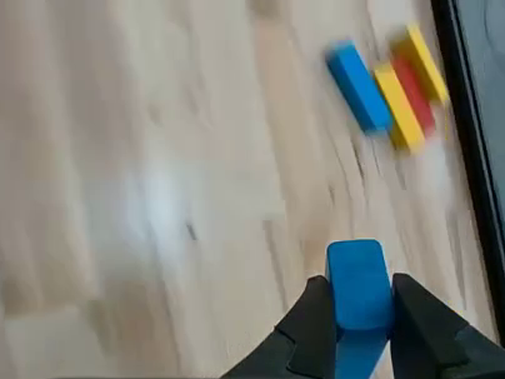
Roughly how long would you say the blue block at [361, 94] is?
0.078 metres
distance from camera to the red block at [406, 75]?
0.380 metres
